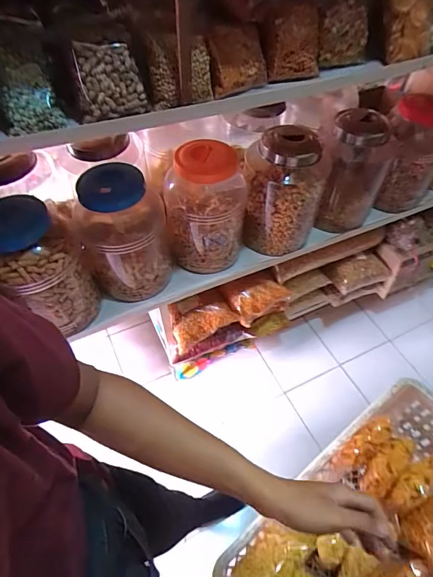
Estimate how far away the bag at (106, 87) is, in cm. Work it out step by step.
Edge pixels: (104, 43), (117, 118)
True size ~ 12.9 cm
Size in pixels = sqrt((117 - 104)**2 + (118 - 43)**2) = 76 px
Focal length ~ 370 px
Depth = focal length * true size / size in pixels = 370 * 12.9 / 76 = 62.8 cm
